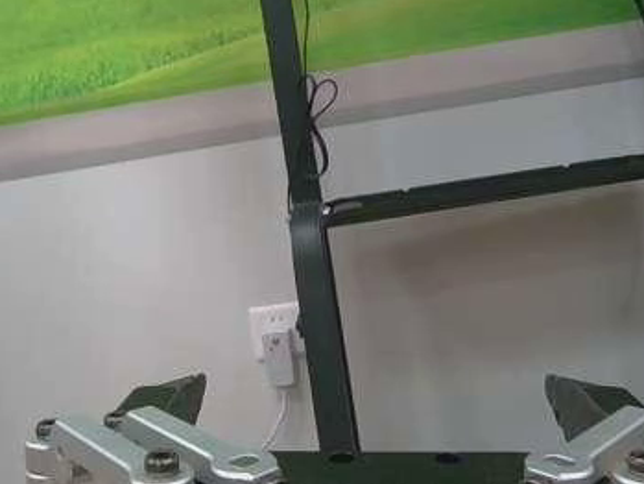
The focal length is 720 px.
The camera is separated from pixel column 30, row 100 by 113.3 cm.
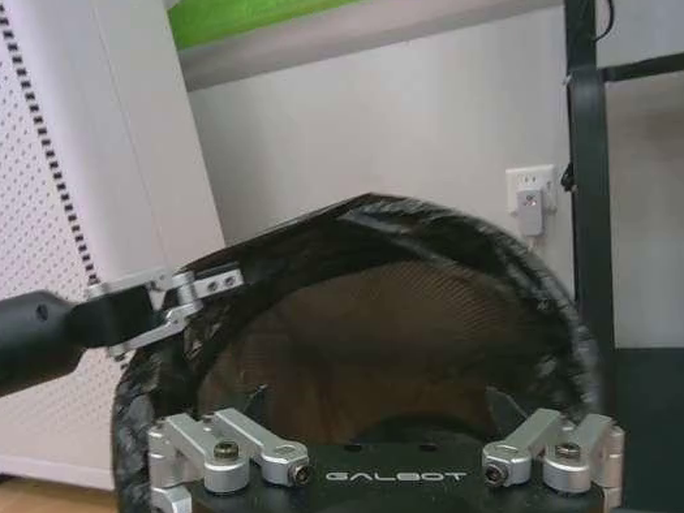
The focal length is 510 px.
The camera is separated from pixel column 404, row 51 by 96.8 cm.
